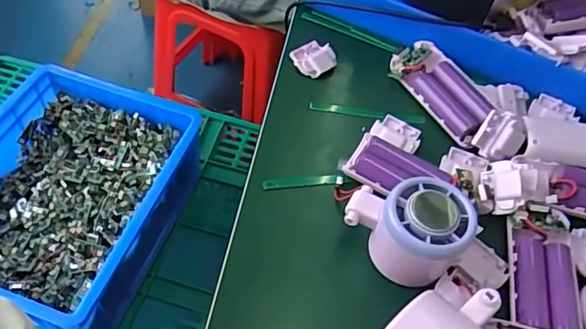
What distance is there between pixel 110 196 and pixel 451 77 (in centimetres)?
44.9

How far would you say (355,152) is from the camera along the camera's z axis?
1.290 feet

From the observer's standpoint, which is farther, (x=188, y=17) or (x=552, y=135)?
(x=188, y=17)

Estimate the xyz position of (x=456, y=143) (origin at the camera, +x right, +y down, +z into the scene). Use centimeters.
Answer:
(12.9, -1.6, 41.4)

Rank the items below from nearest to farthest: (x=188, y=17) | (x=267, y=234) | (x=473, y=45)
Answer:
(x=267, y=234), (x=473, y=45), (x=188, y=17)

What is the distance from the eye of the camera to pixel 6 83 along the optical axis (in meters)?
0.84

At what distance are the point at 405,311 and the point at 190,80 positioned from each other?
133.0cm

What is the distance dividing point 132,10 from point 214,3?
2.741 ft

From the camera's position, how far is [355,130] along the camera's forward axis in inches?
16.52

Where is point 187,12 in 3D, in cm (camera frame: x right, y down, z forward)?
(-20.4, -29.2, 97.7)

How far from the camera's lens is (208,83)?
1.51 m

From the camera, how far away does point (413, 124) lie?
0.43 metres

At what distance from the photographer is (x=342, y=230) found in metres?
0.38

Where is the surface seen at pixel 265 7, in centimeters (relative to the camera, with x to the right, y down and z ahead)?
(-4.5, -24.4, 80.1)

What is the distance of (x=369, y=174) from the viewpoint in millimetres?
374

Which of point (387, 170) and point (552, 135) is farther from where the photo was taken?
point (552, 135)

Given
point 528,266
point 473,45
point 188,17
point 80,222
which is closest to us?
point 528,266

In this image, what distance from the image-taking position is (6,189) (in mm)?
665

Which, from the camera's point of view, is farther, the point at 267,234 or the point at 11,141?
the point at 11,141

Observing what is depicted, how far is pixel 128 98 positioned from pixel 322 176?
42.5 centimetres

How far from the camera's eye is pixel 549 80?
1.464ft

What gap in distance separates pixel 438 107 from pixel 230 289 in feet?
0.75

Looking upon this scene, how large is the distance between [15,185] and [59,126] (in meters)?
0.10
